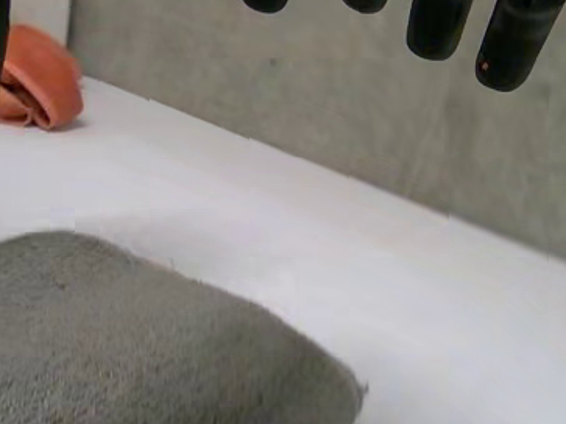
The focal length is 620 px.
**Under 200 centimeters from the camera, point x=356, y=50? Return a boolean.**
True

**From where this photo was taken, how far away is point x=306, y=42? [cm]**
73.3 centimeters

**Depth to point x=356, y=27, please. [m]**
0.698 meters

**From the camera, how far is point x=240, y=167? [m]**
0.659 meters

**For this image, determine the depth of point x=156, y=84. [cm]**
86.5 centimeters

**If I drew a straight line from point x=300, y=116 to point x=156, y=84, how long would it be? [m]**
0.236 meters

